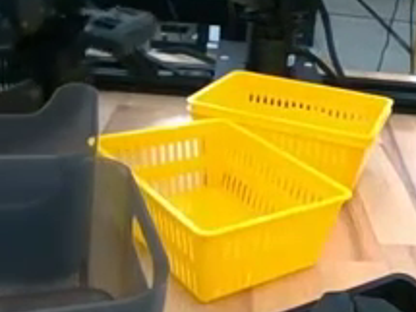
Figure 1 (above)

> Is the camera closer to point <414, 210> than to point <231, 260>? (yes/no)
No
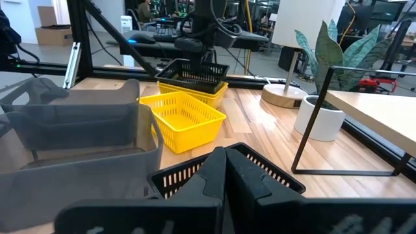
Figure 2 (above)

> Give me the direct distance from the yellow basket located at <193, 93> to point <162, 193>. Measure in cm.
28.7 centimeters
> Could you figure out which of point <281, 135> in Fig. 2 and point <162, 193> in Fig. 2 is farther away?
Point <281, 135> in Fig. 2
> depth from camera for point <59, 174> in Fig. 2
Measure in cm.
22.0 centimeters
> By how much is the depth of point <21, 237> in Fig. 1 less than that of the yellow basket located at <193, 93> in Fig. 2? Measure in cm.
12.5 centimeters
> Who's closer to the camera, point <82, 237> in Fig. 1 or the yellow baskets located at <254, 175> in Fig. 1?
Point <82, 237> in Fig. 1
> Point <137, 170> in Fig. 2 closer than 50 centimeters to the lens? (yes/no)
Yes
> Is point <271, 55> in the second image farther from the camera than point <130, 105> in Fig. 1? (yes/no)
Yes
